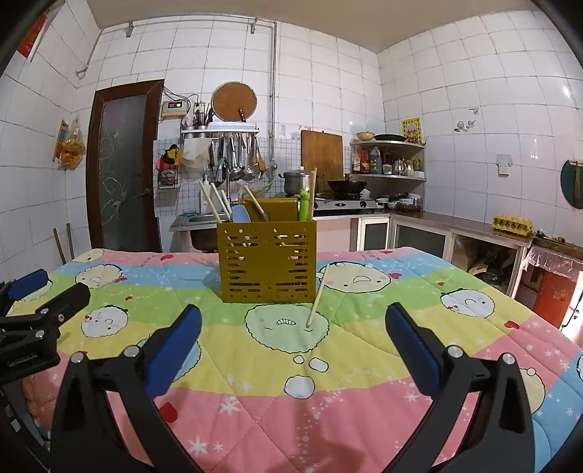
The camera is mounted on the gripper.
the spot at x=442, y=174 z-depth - 1644 mm
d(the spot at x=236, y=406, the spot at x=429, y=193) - 2224 mm
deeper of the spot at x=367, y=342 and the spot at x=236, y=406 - the spot at x=367, y=342
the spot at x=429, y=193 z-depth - 1818 mm
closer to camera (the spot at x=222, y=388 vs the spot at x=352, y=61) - the spot at x=222, y=388
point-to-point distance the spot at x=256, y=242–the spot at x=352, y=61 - 2599 mm
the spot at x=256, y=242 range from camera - 333 mm
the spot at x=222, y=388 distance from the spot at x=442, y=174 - 2179 mm
